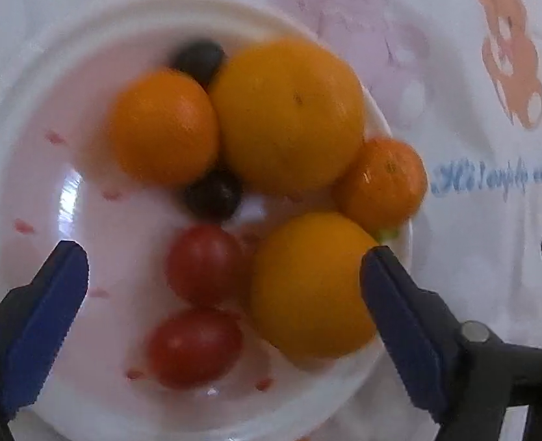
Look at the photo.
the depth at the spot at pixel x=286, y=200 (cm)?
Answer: The depth is 17.9 centimeters.
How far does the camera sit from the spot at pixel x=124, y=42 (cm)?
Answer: Roughly 13.5 centimeters.
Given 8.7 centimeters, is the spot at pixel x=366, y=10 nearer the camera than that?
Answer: no
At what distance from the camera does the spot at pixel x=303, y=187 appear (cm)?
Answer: Depth: 15.7 centimeters.
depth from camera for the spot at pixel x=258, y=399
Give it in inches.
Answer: 6.6 inches, roughly.
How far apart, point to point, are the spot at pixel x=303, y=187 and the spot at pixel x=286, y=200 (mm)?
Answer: About 23 millimeters apart.
